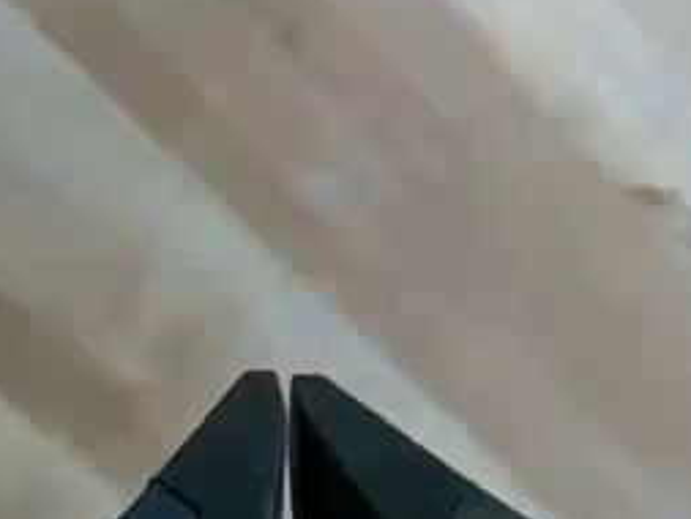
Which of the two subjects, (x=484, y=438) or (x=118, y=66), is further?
(x=484, y=438)

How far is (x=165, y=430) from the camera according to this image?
131 mm

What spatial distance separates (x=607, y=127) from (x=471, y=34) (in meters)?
0.03

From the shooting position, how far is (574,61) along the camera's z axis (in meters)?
0.14

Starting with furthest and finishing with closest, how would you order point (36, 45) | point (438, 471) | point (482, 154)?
1. point (482, 154)
2. point (36, 45)
3. point (438, 471)

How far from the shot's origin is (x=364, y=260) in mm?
134

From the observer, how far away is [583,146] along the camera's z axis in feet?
0.46

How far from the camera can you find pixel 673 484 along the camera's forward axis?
0.514 ft

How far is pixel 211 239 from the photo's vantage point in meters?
0.13

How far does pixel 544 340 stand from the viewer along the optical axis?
14.5cm

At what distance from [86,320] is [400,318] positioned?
0.05m

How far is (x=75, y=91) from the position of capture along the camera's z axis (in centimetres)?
11.8

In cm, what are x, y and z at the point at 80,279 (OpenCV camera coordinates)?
(-3.8, 0.3, 12.3)

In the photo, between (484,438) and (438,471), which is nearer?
(438,471)

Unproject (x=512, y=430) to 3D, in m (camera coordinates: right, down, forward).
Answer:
(0.026, 0.027, 0.147)

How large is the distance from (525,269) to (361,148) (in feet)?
0.11

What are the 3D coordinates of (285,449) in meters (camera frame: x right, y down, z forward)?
(-0.006, 0.018, 0.083)

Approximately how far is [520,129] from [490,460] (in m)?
0.05

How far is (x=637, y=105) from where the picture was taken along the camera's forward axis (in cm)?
14.1

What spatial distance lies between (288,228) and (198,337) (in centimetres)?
2.1

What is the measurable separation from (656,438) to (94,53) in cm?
10.9

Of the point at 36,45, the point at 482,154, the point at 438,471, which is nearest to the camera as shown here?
the point at 438,471

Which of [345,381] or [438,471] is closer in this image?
[438,471]
